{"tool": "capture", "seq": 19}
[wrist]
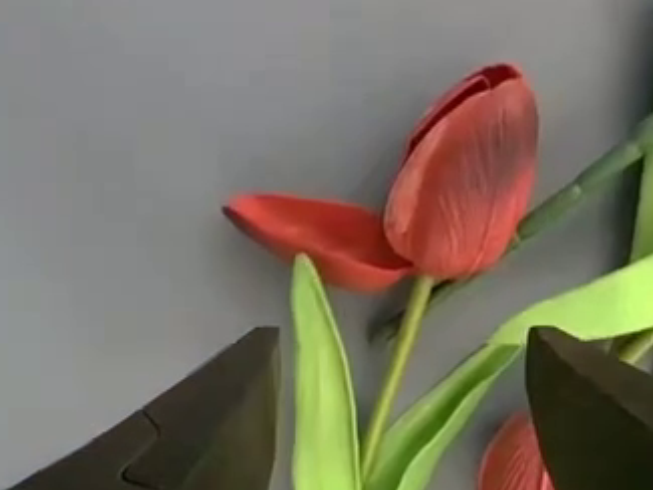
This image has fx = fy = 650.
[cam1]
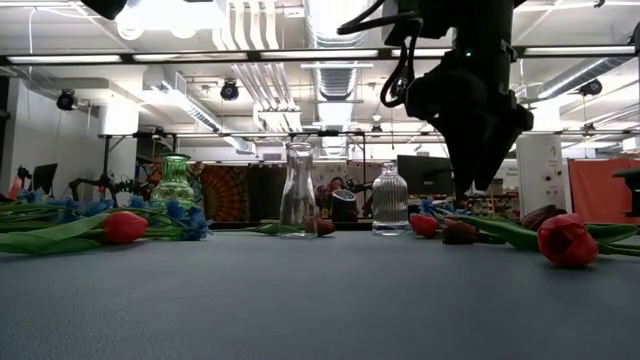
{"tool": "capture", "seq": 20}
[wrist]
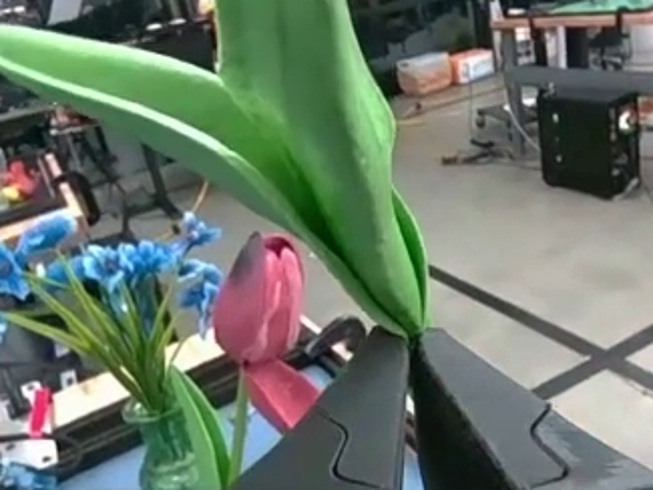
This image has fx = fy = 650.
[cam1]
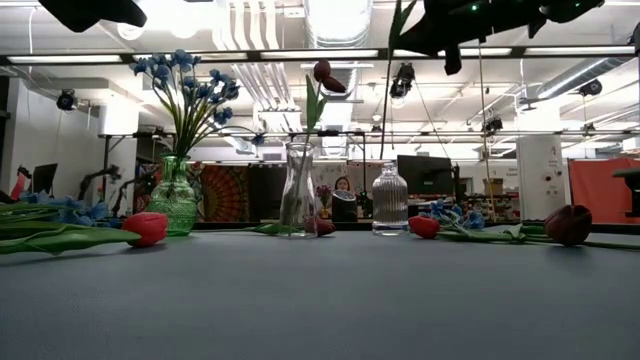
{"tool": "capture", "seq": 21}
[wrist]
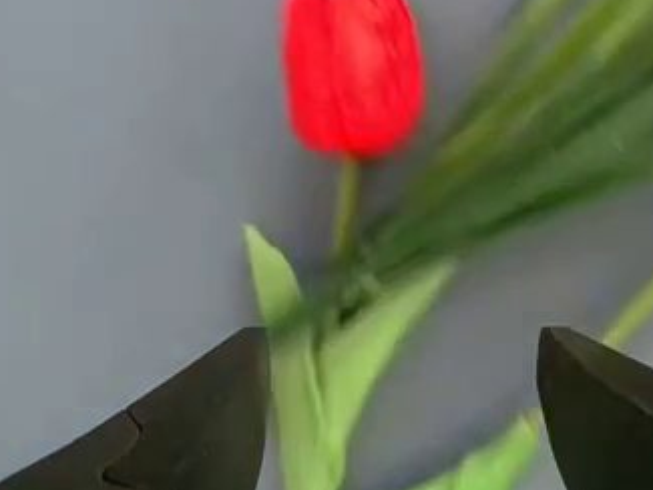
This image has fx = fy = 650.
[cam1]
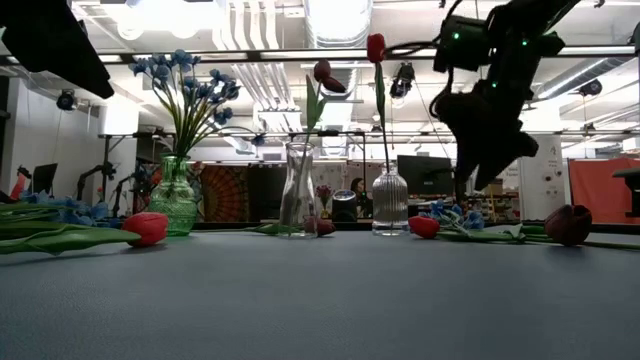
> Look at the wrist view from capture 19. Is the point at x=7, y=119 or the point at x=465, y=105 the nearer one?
The point at x=465, y=105.
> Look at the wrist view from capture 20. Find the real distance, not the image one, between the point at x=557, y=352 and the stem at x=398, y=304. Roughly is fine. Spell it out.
Two thousand one hundred eighty-eight millimetres.
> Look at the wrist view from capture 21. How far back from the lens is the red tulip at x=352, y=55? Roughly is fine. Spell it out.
One hundred fifty-six millimetres.
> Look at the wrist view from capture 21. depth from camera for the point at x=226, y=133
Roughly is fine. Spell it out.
One hundred ninety-two millimetres.
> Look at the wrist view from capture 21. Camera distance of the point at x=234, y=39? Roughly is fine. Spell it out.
One hundred ninety-one millimetres.
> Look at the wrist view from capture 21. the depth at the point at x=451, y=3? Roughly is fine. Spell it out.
One hundred seventy-seven millimetres.
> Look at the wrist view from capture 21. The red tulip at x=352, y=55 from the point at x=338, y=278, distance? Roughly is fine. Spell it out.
Fifty-eight millimetres.
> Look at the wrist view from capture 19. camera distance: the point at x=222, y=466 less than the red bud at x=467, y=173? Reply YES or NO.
YES.
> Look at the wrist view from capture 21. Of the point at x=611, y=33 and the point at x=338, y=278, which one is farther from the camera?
The point at x=338, y=278.
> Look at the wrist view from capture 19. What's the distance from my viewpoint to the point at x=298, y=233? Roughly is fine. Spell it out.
One hundred fifty-two millimetres.
